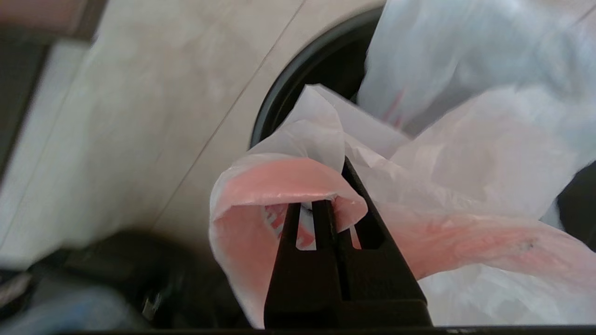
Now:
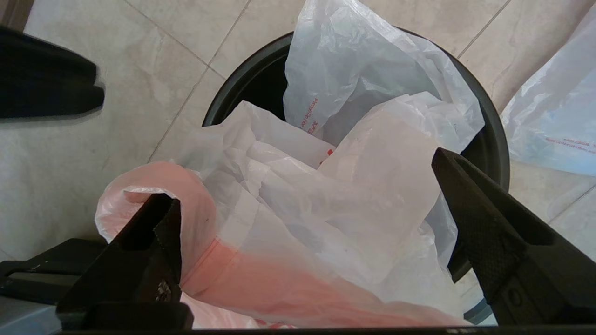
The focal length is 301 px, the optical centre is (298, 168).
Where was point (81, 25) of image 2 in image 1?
[145, 24]
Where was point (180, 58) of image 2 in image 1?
[235, 54]
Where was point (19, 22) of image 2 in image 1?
[94, 23]
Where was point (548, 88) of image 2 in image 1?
out of view
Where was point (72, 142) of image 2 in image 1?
[130, 136]
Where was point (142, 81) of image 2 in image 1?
[198, 77]
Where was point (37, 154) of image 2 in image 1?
[100, 146]
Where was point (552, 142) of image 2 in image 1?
out of view
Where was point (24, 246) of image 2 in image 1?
[82, 234]
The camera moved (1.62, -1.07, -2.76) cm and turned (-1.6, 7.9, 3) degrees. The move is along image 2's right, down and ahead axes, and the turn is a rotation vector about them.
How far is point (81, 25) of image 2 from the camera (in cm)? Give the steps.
In image 1: (145, 24)
Lens distortion: small
With the camera's turn undone = (145, 24) rotated by (1.6, -7.9, -3) degrees = (77, 10)
Disparity in y = 10 - 25 = -15 px
Pixels from centre = 10 - 168 = -158 px
Depth = (focal length * move down - pixels from centre * move ahead) / disparity = (301 * (-1.07) - (-158) * (-2.76)) / (-15) = (-322.07 - 436.08) / (-15) = -758.15 / (-15) = 50.5 cm
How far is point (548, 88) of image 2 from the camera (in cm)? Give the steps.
In image 1: out of view, so can't triangulate
Depth by eye ≈ 37.3 cm
